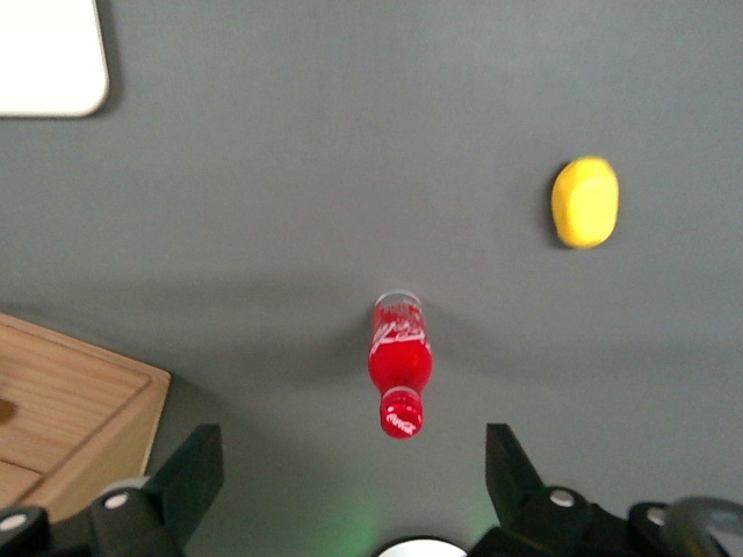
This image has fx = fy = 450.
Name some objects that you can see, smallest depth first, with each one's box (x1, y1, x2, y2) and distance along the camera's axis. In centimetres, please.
- red coca-cola bottle: [368, 290, 433, 439]; 33.7 cm
- wooden box: [0, 314, 169, 521]; 36.4 cm
- yellow lemon: [551, 157, 619, 248]; 39.0 cm
- white rectangular object: [0, 0, 109, 117]; 39.2 cm

